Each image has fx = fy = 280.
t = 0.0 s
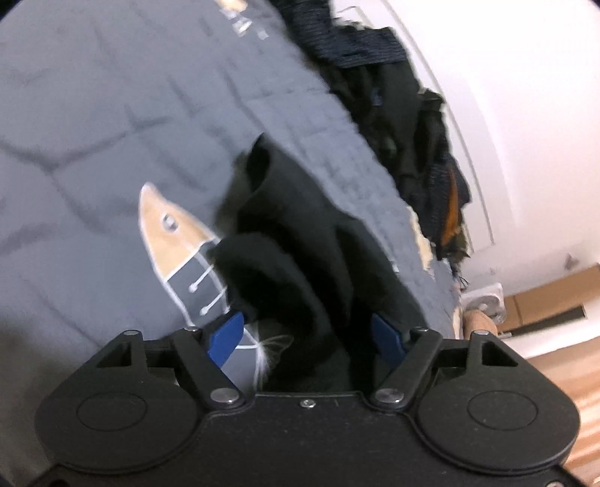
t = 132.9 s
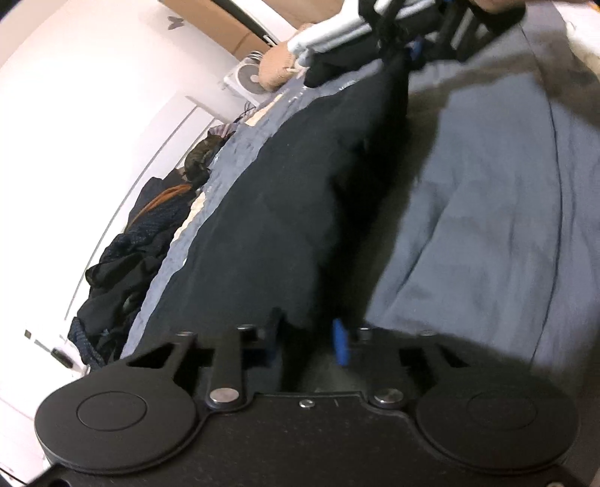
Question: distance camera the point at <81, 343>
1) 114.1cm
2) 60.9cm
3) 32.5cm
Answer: 2) 60.9cm

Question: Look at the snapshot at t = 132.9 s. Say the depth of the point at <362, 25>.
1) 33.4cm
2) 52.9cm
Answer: 1) 33.4cm

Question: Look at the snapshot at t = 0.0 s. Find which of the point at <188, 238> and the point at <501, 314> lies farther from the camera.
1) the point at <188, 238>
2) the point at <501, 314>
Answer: 2) the point at <501, 314>

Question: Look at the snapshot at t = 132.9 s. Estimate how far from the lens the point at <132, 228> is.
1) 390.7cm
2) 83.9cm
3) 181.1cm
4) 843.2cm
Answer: 2) 83.9cm

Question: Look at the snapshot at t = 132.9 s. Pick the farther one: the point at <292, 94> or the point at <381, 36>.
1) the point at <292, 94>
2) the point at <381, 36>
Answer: 1) the point at <292, 94>

